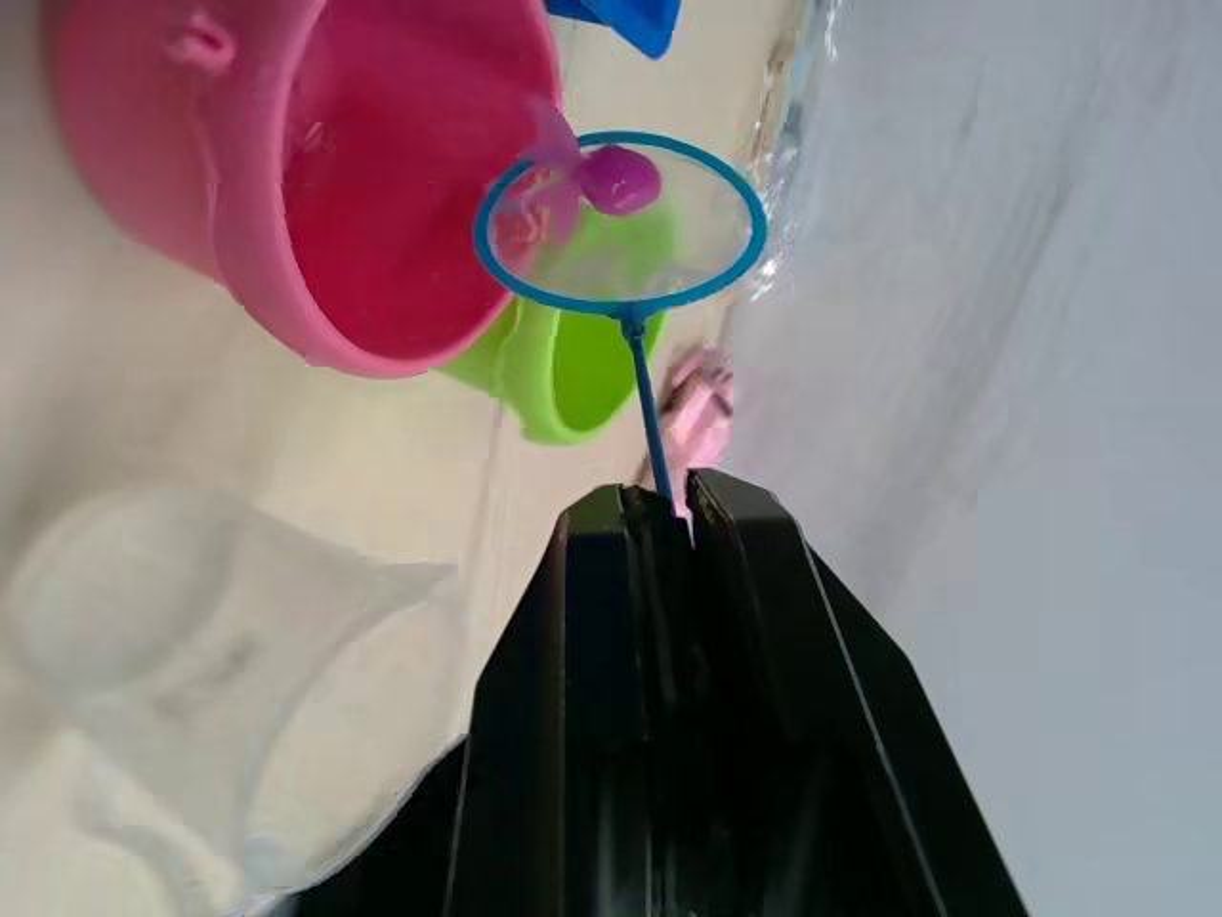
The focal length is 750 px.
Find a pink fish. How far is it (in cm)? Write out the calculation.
Pixel: (623, 178)
Edge pixels: (548, 237), (596, 149)
Span in the image = √((596 - 548)² + (237 - 149)²) = 100 px
Physical span ≈ 3.0 cm
Distance = focal length · physical span / span in the image = 750 · 3.0 / 100 = 22.5 cm
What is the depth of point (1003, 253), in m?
0.688
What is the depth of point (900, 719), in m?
0.060
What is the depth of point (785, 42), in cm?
64.1
